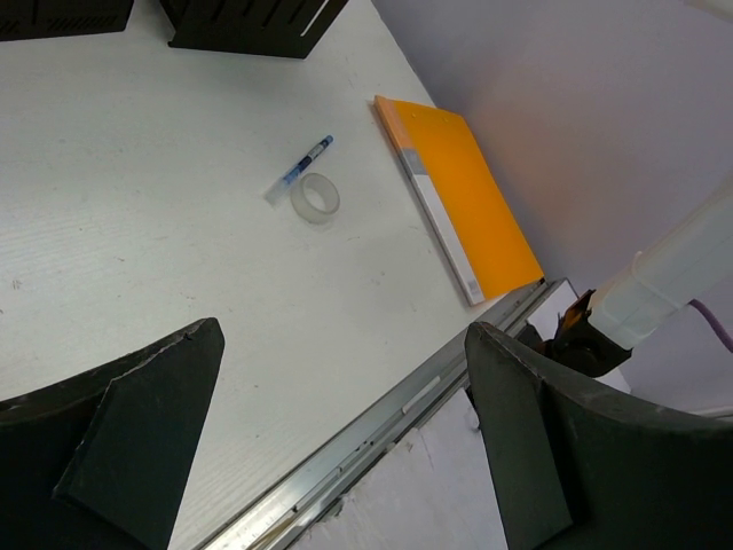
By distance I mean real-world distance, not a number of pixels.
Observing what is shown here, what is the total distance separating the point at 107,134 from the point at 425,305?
1.179 ft

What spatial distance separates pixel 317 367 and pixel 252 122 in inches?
10.43

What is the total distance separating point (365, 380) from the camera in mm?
428

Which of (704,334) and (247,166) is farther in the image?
(704,334)

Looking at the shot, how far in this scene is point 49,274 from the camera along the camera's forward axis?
29.8 cm

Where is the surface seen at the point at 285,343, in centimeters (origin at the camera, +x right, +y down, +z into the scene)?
(-6.3, 5.5, 39.0)

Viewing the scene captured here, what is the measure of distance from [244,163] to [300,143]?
0.087m

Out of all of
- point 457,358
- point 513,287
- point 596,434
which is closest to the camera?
point 596,434

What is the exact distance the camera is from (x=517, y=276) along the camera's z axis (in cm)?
67.9

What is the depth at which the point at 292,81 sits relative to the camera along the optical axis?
54.2 cm

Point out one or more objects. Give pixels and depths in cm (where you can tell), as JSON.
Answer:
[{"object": "silver rail", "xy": [378, 421], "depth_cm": 42.4}, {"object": "blue pen", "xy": [301, 171], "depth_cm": 48.1}, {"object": "clear tape roll", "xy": [315, 197]}]

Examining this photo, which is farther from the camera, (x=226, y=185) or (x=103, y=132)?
(x=226, y=185)

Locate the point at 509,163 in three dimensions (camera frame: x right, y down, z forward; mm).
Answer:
(263, -201, 778)

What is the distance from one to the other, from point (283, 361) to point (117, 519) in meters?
0.295

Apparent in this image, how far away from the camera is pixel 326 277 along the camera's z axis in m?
0.451

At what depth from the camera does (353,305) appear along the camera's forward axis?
0.457 metres

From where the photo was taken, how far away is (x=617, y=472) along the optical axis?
0.201 ft

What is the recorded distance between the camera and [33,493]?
0.067 meters
